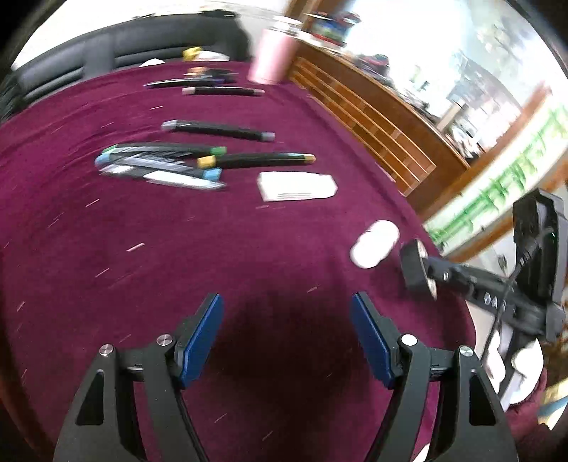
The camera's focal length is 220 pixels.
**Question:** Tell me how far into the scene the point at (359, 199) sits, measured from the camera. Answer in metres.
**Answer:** 0.280 m

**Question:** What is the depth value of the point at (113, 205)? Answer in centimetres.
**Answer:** 15.8 cm

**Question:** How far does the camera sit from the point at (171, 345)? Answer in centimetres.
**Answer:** 6.7 cm

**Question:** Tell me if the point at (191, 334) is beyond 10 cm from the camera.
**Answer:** no

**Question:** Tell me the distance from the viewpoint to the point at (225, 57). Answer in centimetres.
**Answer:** 83.1 cm

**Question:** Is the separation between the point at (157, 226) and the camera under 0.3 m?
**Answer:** yes

